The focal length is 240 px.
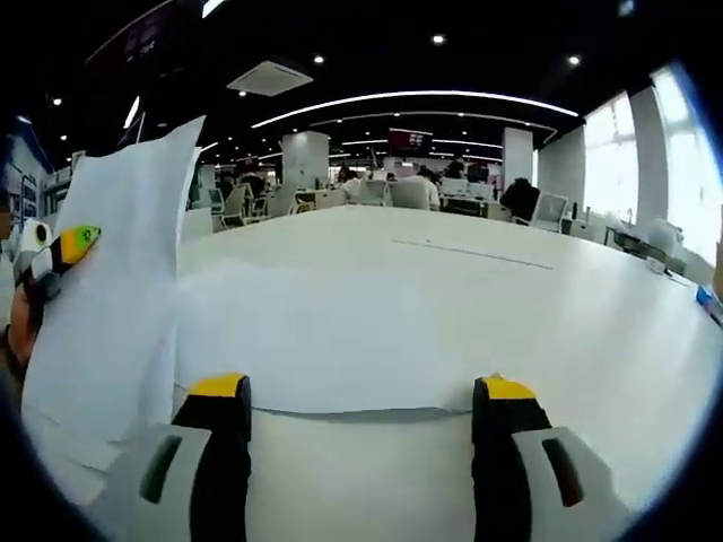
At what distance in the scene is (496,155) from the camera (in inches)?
190.08

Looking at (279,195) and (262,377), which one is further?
(279,195)

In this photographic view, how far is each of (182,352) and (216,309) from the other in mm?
66

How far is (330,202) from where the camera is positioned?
3510 mm

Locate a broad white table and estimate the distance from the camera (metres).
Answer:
(486, 305), 0.205 metres

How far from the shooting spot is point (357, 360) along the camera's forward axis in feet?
0.46

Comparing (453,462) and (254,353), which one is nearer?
(453,462)

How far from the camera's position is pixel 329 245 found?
0.40 metres

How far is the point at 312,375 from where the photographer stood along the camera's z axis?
4.96 inches

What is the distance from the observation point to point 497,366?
128 mm

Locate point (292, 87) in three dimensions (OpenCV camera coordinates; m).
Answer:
(-1.038, -2.787, 2.624)

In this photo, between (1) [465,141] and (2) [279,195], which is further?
(1) [465,141]

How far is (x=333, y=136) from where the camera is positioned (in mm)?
5121

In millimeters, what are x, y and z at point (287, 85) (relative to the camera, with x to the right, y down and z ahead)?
(-1075, -2743, 2515)

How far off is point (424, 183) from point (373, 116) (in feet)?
12.57

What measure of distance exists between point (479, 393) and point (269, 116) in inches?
218.32

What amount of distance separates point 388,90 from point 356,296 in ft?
14.53

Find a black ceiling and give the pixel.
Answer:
(372,50)

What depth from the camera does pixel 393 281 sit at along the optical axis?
0.26 m

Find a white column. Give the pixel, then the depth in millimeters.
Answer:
[303,165], 5002 millimeters
